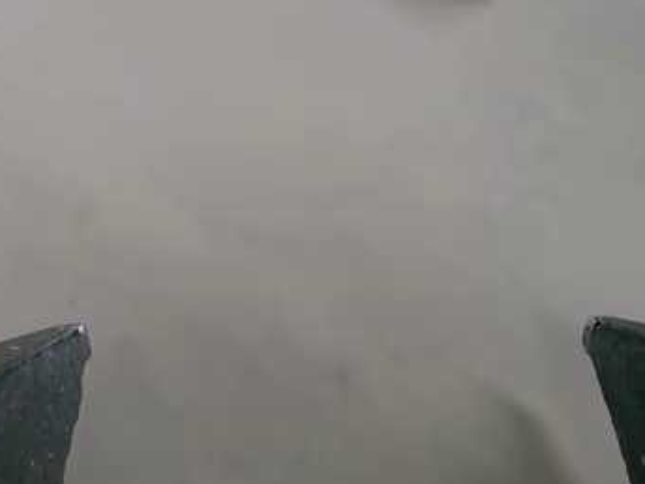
Question: Need the farther of pixel (342, 462) and pixel (488, 156) from the camera. Tell me briefly.
Answer: It would be pixel (488, 156).

Question: Need the farther of pixel (261, 205) and pixel (610, 351) from the camera. Tell me briefly.
Answer: It would be pixel (261, 205).

Question: Need the farther of pixel (300, 162) and pixel (377, 423) from the camera. Tell me briefly.
Answer: It would be pixel (300, 162).

Question: I'm checking: pixel (212, 379) further than 7 centimeters from the camera? Yes or no?
Answer: Yes

